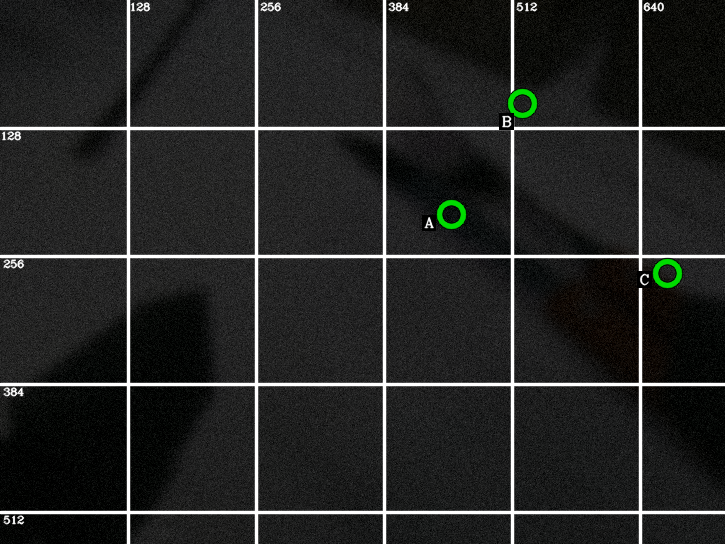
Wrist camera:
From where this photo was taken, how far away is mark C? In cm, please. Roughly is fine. 15
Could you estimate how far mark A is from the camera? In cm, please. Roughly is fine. 17
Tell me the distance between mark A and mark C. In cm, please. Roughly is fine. 7
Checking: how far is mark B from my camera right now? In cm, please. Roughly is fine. 20
